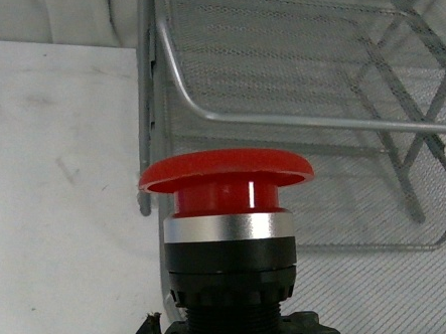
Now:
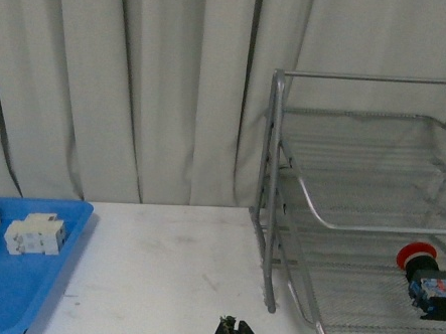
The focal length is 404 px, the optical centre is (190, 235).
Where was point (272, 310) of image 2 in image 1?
[146, 211]
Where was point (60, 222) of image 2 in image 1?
out of view
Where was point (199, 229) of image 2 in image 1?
[62, 84]
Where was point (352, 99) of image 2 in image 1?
out of view
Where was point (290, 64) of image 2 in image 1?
out of view
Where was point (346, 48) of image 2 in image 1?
out of view
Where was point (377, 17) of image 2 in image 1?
out of view
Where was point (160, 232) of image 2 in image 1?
[2, 89]
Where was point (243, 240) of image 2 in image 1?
[121, 102]
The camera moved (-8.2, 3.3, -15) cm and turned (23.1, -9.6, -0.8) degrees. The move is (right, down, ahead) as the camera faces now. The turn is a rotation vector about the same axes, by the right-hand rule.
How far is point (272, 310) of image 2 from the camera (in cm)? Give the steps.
Match in image 1: (146, 211)
Lens distortion: small
Without the rotation = (146, 211) rotated by (-23.1, 9.6, 0.8) degrees = (213, 380)
Shift in y = 380 - 310 = 70 px
Pixels from centre = 380 - 235 = 145 px
Depth = (focal length · move down - pixels from centre · move ahead) / shift = (404 · 3.3 - 145 · (-15)) / 70 = (1333.2 - (-2175)) / 70 = 3508.2 / 70 = 50.1 cm
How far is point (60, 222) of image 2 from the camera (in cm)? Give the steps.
Match in image 1: out of view, so can't triangulate
Depth by eye ≈ 60.4 cm
